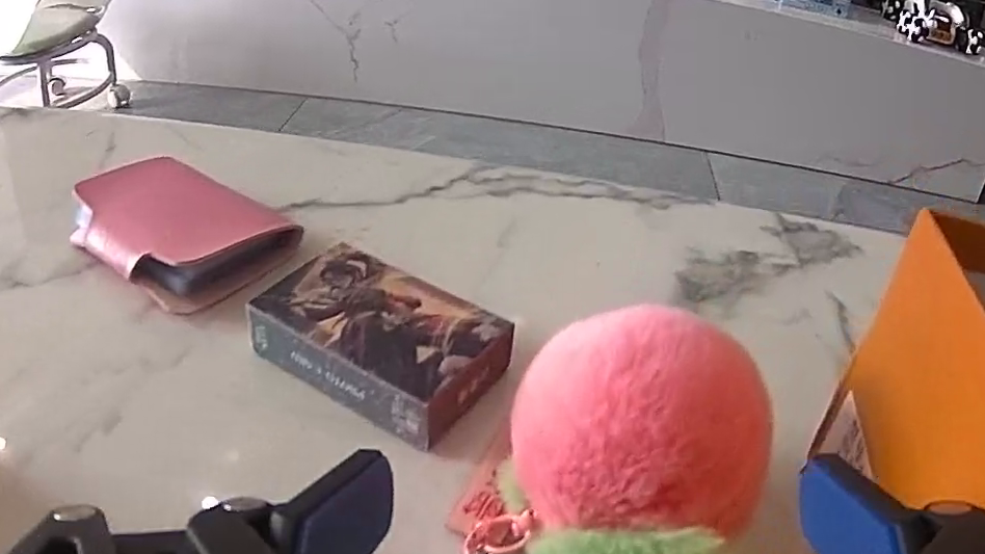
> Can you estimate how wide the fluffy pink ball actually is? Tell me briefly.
It's about 2.8 inches across.
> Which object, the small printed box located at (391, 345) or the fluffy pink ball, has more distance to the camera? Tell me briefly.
I think the small printed box.
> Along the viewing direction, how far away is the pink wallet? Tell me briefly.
It's about 11.7 inches away.
